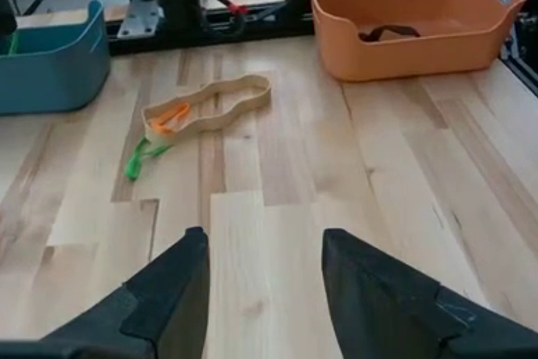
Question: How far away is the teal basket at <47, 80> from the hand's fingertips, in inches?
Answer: 16.5in.

